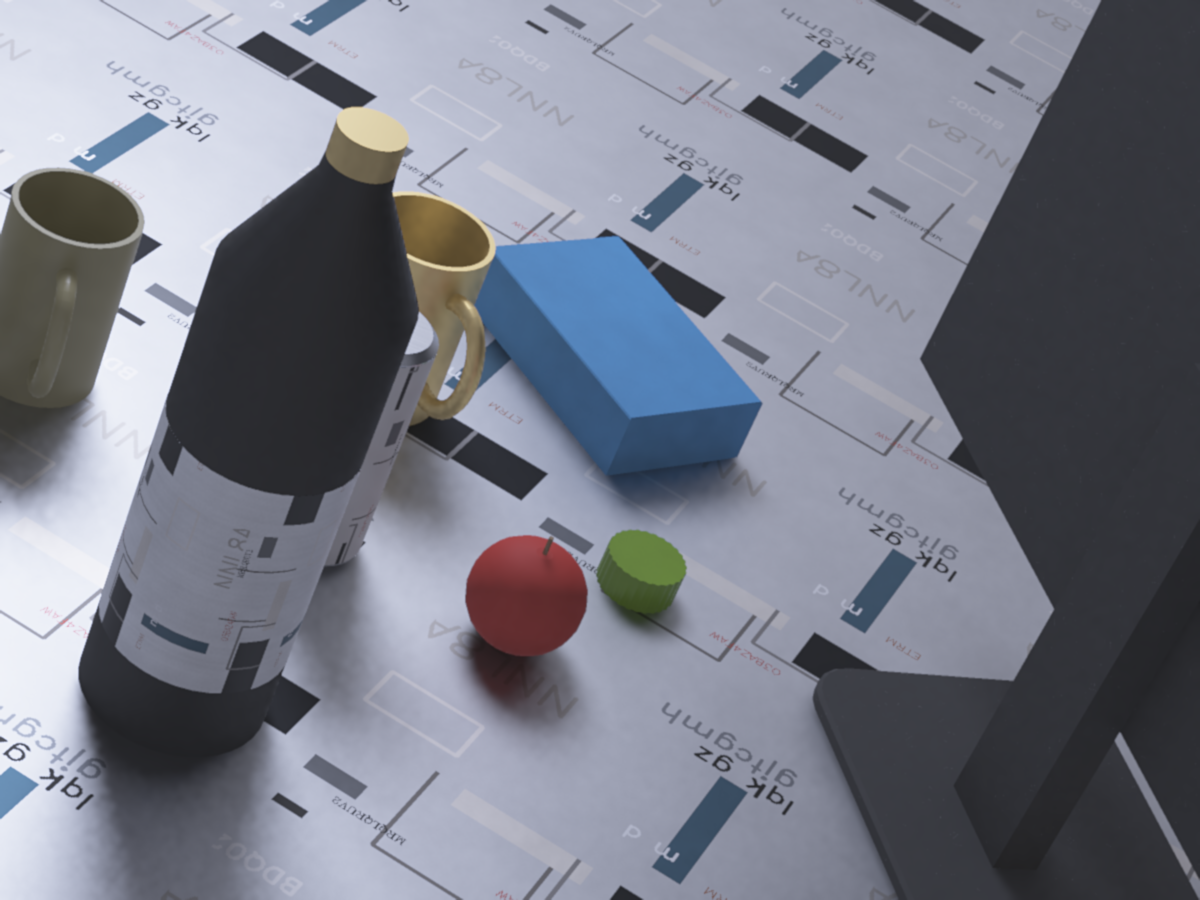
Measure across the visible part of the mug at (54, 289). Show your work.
Physical size ≈ 11.8 cm
Edge pixels: (23, 403), (88, 172)
Size in the image = √((88 − 23)² + (403 − 172)²) = 240 px
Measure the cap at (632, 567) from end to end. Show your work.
Physical size ≈ 4.1 cm
Edge pixels: (604, 554), (678, 589)
Size in the image = √((678 − 604)² + (589 − 554)²) = 82 px
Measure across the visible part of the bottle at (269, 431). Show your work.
Physical size ≈ 8.6 cm
Edge pixels: (168, 394), (361, 466)
Size in the image = √((361 − 168)² + (466 − 394)²) = 206 px
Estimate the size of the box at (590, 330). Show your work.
Physical size ≈ 16.3 cm
Edge pixels: (515, 244), (703, 461)
Size in the image = √((703 − 515)² + (461 − 244)²) = 287 px
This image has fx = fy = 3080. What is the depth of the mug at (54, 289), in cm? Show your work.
Depth = focal length × physical size ÷ size in the image = 3080 × 11.8 ÷ 240 = 151.4 cm
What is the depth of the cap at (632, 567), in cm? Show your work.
Depth = focal length × physical size ÷ size in the image = 3080 × 4.1 ÷ 82 = 154.0 cm
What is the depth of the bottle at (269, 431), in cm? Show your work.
Depth = focal length × physical size ÷ size in the image = 3080 × 8.6 ÷ 206 = 128.6 cm
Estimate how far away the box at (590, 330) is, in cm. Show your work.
Depth = focal length × physical size ÷ size in the image = 3080 × 16.3 ÷ 287 = 174.9 cm
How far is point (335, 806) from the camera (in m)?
1.377
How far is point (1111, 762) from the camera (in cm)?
158.4
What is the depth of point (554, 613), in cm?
147.2
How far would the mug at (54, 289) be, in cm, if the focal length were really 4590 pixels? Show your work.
Depth = focal length × physical size ÷ size in the image = 4590 × 11.8 ÷ 240 = 225.7 cm
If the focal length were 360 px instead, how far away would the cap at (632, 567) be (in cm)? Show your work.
Depth = focal length × physical size ÷ size in the image = 360 × 4.1 ÷ 82 = 18.0 cm
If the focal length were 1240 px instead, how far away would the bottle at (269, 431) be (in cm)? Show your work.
Depth = focal length × physical size ÷ size in the image = 1240 × 8.6 ÷ 206 = 51.8 cm
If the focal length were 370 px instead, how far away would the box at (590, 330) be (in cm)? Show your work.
Depth = focal length × physical size ÷ size in the image = 370 × 16.3 ÷ 287 = 21.0 cm
